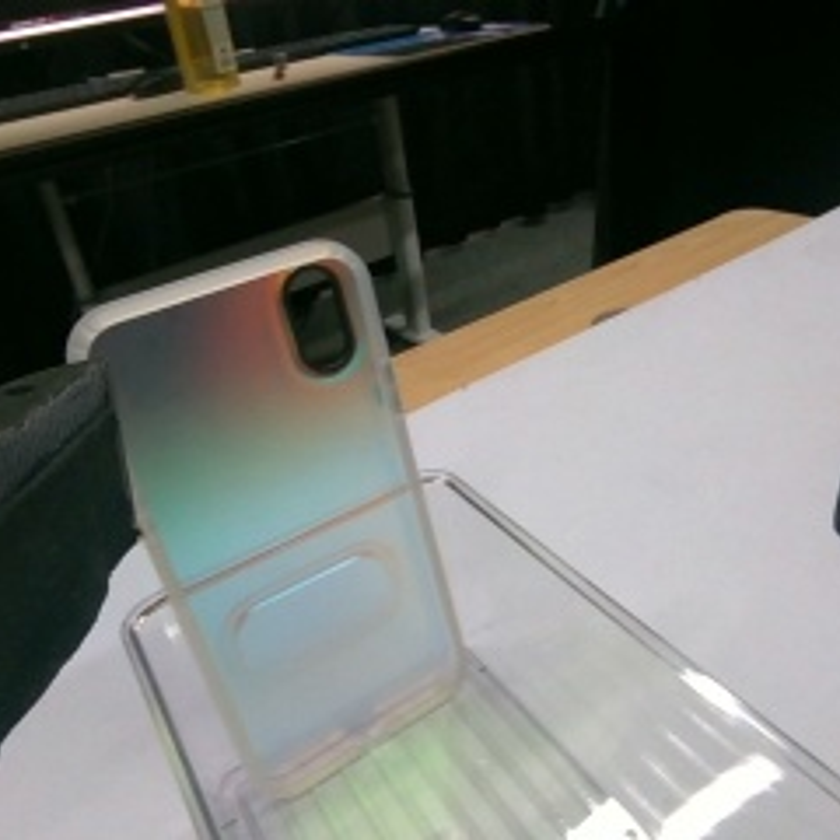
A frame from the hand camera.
**Question:** Where should a robot be, left or right of the phone case seen at [243, 355], to pull it away from the side edge of the picture it's nearest?
(1) left (2) right
**Answer:** (2) right

**Question:** Could the gripper sweep through the whole left half of the photo and hit the yellow bottle seen at [201, 40]?
(1) no (2) yes
**Answer:** (2) yes

**Question:** To put the yellow bottle seen at [201, 40] at the image centre by sliding the object itself, should it move right or left?
(1) right (2) left
**Answer:** (1) right

